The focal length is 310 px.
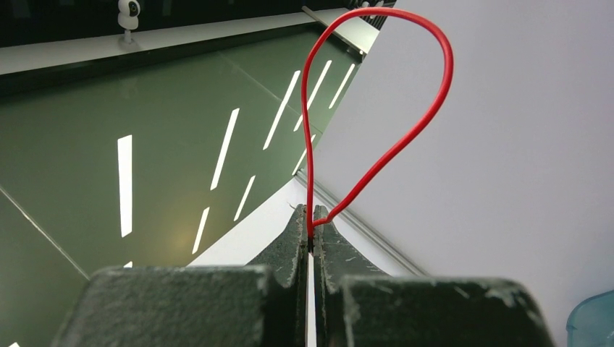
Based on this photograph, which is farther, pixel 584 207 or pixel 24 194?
pixel 24 194

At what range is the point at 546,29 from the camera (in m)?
0.61

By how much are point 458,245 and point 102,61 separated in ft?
4.92

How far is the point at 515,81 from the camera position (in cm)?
67.5

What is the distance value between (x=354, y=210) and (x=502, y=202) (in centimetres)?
45.6

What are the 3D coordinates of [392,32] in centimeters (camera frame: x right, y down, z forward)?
(19.7, -34.5, 75.9)

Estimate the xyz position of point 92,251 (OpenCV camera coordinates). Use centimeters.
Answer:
(-58.9, 21.1, 83.0)

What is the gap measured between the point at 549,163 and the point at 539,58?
242 millimetres

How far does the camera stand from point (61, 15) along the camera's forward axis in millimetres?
1203

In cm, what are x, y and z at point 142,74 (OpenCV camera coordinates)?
(-76.3, -44.4, 139.4)

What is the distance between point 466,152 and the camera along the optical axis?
80.2 centimetres

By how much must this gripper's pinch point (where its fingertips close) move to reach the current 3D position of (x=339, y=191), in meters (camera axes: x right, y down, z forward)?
(0.097, 0.042, 0.940)

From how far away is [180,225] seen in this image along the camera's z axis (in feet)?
3.25

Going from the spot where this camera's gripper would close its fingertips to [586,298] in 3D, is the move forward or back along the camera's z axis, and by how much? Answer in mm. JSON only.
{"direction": "back", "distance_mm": 117}

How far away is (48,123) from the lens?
40.98 inches

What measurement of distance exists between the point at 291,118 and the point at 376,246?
2.882ft

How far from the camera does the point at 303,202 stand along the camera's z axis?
1074 mm

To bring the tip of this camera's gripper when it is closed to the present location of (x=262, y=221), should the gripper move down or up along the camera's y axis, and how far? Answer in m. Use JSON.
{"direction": "down", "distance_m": 0.126}

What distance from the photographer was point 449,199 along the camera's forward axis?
0.89 metres

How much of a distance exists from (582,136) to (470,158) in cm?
22.4

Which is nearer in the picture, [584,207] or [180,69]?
[584,207]

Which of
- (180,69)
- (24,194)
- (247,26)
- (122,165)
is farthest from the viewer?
(247,26)

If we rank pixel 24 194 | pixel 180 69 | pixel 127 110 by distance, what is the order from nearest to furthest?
1. pixel 24 194
2. pixel 127 110
3. pixel 180 69

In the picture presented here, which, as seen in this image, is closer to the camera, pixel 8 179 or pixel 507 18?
pixel 507 18

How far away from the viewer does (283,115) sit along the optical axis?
1.65m

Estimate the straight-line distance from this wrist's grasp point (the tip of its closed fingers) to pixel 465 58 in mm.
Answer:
713

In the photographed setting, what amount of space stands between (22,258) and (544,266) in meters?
1.33
